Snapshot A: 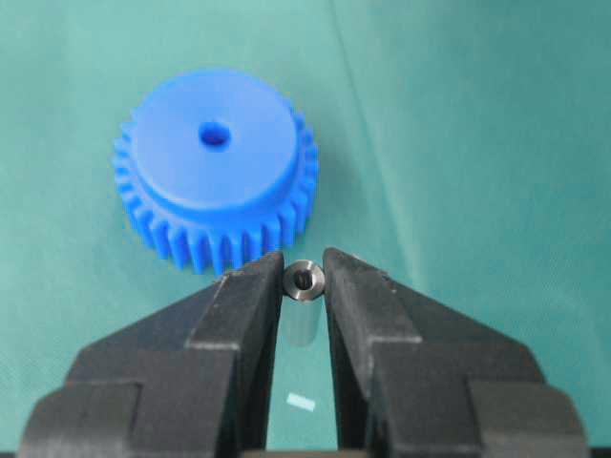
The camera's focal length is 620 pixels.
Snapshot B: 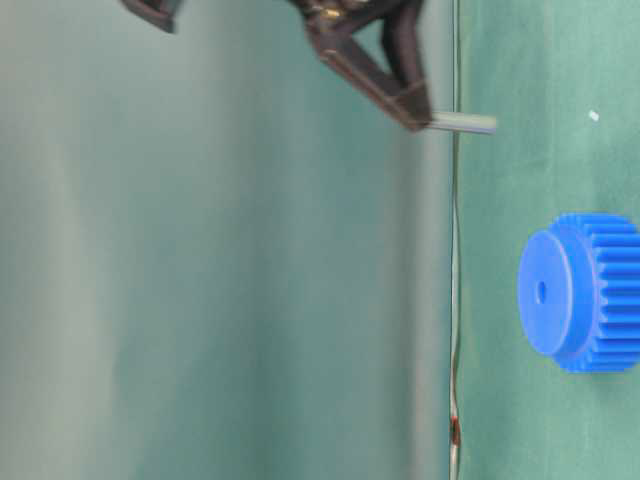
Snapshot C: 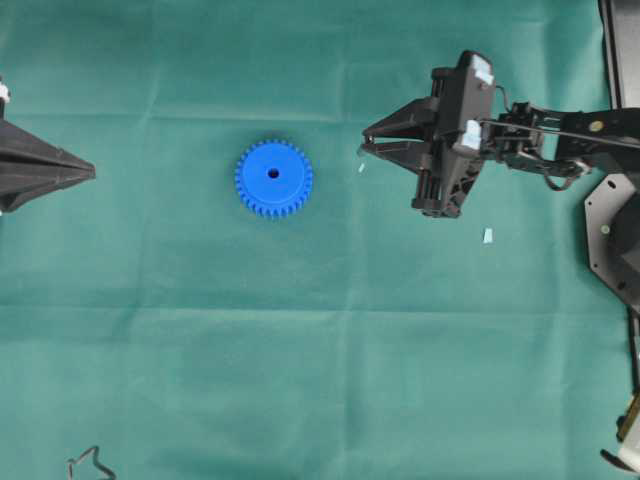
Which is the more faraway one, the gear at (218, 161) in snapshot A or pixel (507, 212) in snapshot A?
That would be pixel (507, 212) in snapshot A.

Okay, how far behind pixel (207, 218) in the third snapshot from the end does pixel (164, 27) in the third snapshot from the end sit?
The gap is 11.9 centimetres.

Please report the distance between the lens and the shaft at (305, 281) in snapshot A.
The shaft at (305, 281) in snapshot A sits about 16.1 centimetres away.

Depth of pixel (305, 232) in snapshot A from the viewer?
The depth is 28.6 centimetres.

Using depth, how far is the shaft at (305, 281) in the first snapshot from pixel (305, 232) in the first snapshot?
Roughly 12.6 centimetres.

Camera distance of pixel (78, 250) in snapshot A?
Close to 28.0 centimetres.

